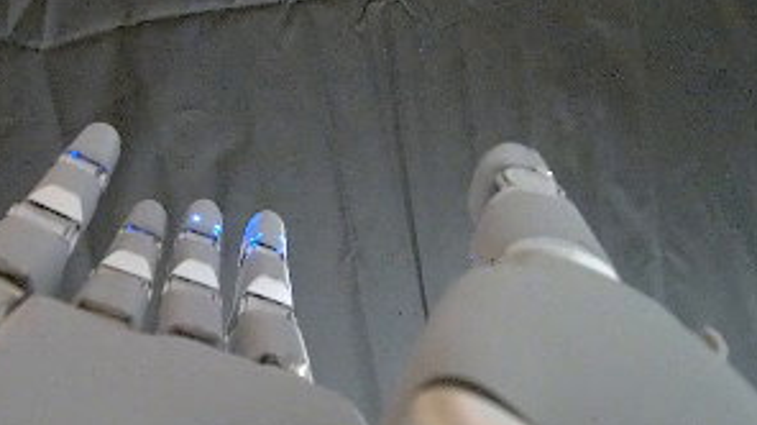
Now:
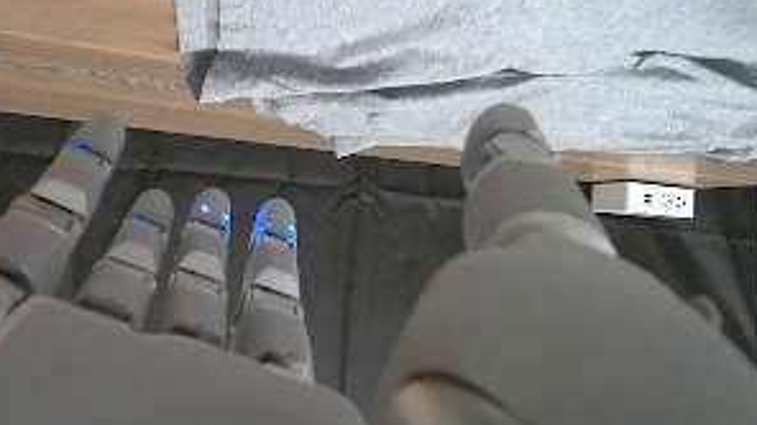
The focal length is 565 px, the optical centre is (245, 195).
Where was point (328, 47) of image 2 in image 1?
out of view
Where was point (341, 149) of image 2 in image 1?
out of view
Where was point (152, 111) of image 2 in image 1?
out of view
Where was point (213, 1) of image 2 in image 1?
out of view
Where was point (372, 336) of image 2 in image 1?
[431, 156]
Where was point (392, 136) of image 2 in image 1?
out of view
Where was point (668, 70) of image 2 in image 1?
out of view
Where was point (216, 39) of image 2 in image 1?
out of view
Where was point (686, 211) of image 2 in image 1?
out of view
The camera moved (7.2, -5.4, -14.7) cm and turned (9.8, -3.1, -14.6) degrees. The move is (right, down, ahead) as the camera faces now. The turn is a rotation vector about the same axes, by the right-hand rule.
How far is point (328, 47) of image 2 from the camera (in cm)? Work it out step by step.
Match in image 1: out of view, so can't triangulate
Estimated depth ~ 36.6 cm
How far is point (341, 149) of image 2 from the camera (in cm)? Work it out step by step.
Match in image 1: out of view, so can't triangulate
Estimated depth ~ 69.5 cm
